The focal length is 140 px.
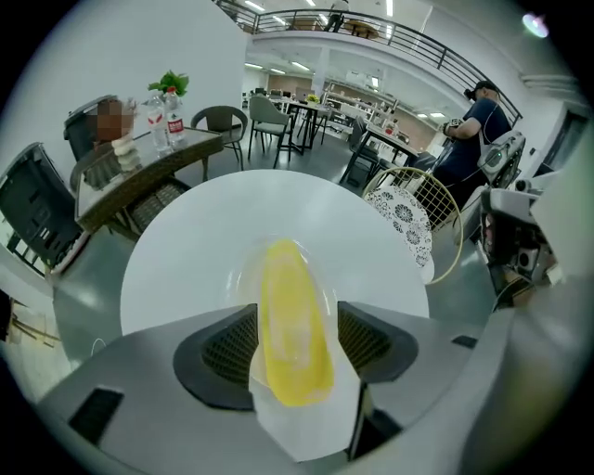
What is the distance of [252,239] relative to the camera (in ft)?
0.68

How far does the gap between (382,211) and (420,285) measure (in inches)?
18.06

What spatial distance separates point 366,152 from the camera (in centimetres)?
153.6

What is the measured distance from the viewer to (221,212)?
0.23m

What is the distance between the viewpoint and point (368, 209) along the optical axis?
0.32m

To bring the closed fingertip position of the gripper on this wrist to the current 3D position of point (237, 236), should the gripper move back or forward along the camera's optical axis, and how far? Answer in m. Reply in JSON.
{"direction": "forward", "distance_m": 0.095}

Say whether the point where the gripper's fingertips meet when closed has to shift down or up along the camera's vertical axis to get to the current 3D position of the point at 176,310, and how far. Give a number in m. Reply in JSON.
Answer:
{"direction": "down", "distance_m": 0.032}

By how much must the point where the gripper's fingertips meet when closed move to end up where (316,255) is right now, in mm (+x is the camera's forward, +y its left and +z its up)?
(101, -20, 23)

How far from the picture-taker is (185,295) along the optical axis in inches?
5.28

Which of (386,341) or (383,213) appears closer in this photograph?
(386,341)

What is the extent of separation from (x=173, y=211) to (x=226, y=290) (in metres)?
0.18

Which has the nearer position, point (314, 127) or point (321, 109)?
point (321, 109)

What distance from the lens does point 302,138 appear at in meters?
2.52

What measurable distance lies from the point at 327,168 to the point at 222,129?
1.52 meters

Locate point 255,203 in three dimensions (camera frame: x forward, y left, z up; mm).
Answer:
(255, 81, 61)

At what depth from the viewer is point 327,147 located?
2.69 m

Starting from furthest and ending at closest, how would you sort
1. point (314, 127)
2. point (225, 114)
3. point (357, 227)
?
point (314, 127), point (225, 114), point (357, 227)

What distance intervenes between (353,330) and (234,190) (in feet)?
0.96

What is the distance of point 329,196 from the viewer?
0.32 metres

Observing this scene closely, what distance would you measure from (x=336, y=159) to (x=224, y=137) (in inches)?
75.82

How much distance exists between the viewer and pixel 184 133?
425 millimetres

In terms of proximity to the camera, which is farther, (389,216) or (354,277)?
(389,216)

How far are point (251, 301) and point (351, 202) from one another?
29.6cm

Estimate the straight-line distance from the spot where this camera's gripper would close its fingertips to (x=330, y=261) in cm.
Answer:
10.9

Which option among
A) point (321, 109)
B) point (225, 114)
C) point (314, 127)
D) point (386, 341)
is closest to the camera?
point (386, 341)

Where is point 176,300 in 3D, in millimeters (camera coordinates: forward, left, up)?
(127, 144, -76)

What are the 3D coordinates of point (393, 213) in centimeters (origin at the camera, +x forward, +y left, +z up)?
(59.0, -45.0, 10.6)
